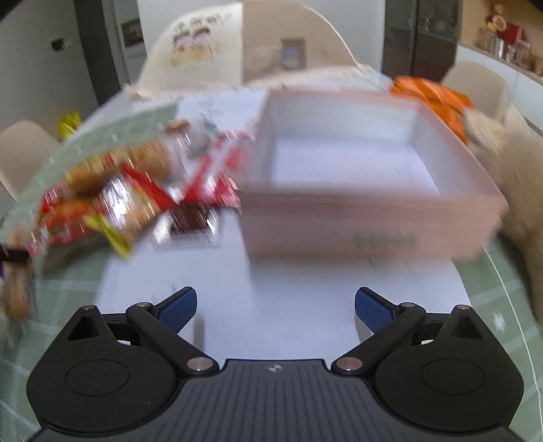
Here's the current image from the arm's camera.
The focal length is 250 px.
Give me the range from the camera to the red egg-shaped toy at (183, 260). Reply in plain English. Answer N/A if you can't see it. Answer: N/A
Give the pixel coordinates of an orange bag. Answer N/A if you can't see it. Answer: (431, 99)
